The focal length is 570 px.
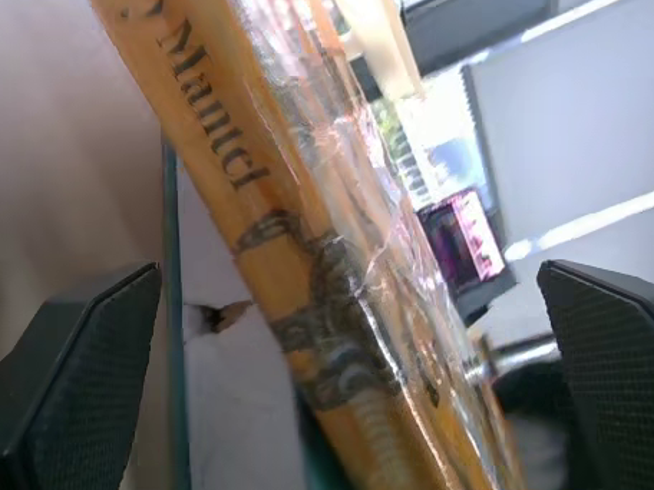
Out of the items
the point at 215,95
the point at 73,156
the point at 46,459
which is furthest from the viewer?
the point at 73,156

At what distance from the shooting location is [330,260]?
8.4cm

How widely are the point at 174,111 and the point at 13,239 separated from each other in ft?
0.143

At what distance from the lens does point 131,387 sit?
8.2 cm

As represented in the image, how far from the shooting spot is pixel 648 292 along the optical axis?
0.082 meters

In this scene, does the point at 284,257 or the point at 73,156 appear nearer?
the point at 284,257

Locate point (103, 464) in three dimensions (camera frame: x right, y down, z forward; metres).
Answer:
(-0.029, 0.028, 0.071)

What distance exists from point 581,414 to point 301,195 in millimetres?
58

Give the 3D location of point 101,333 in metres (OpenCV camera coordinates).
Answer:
(-0.029, 0.011, 0.072)

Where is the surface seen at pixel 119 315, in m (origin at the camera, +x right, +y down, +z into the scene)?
(-0.030, 0.010, 0.079)

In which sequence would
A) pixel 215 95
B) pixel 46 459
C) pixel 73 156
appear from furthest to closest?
pixel 73 156
pixel 215 95
pixel 46 459

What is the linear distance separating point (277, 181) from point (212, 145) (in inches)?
0.44

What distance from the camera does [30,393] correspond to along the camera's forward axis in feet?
0.198

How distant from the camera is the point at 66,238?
113 mm

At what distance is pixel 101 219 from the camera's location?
0.403 feet

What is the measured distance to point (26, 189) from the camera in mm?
109

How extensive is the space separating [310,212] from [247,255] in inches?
0.45

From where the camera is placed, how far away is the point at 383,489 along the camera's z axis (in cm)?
8.8

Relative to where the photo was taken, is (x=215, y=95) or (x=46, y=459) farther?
(x=215, y=95)

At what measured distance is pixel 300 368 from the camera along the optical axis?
0.085 m

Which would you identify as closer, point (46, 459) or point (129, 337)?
point (46, 459)

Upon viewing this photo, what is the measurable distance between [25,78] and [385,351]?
0.101 metres
